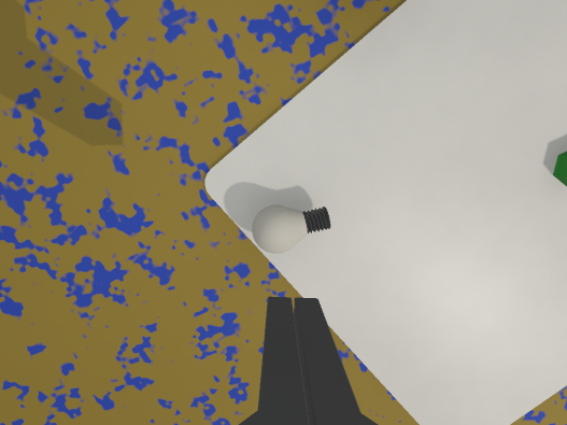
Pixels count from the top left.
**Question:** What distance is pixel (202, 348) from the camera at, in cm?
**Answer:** Approx. 20.8 cm.

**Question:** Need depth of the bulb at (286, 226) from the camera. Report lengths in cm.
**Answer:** Approx. 16.8 cm.

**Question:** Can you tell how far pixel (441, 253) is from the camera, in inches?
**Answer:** Approx. 8.2 in.

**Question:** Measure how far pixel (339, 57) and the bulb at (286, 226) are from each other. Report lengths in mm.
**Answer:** Approx. 88 mm.

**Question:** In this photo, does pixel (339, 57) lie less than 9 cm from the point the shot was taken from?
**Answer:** No.

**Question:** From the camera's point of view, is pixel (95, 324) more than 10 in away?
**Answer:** No.

